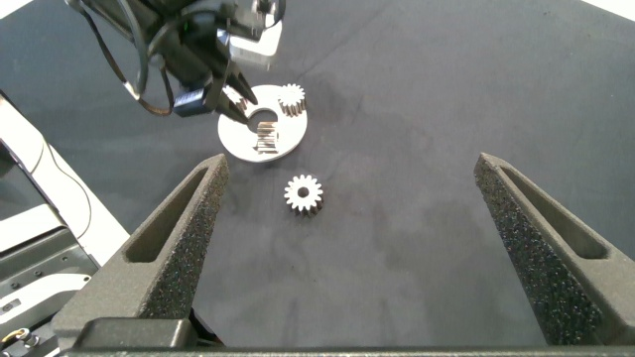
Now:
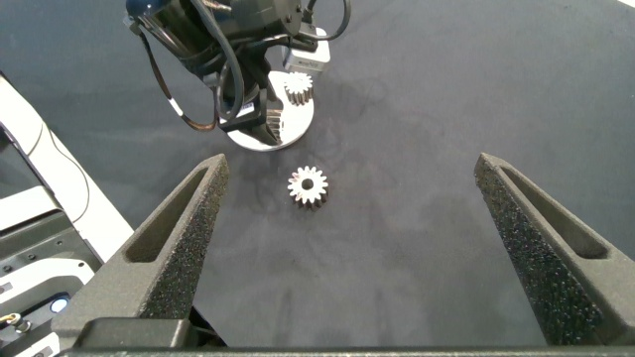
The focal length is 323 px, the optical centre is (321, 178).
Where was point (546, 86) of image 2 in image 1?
[529, 90]
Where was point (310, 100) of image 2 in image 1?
[303, 111]
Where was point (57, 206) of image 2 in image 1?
[61, 223]
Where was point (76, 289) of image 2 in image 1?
hidden
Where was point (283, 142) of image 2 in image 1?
[278, 152]
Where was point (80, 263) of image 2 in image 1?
[86, 277]
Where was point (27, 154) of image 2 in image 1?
[30, 173]
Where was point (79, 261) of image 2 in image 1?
[85, 275]
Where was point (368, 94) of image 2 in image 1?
[359, 104]
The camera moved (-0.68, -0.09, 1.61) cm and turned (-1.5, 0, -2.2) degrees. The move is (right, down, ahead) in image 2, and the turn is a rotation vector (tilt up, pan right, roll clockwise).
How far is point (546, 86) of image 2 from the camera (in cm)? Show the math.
Same point in image 1: (529, 90)
Lens distortion: small
Without the rotation = (529, 90) rotated by (1.5, 0, 2.2) degrees = (534, 89)
Parallax in x = 534 - 546 = -12 px
Pixels from centre = 534 - 321 = 213 px
Depth = (focal length * move right - pixels from centre * move ahead) / parallax = (323 * (-0.68) - 213 * 1.61) / (-12) = (-219.64 - 342.93) / (-12) = -562.57 / (-12) = 46.9 cm
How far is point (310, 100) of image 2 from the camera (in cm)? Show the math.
Same point in image 1: (303, 111)
Lens distortion: small
Without the rotation = (303, 111) rotated by (1.5, 0, 2.2) degrees = (306, 101)
Parallax in x = 306 - 310 = -4 px, too small to triangulate
Estimated depth ≈ 47.5 cm
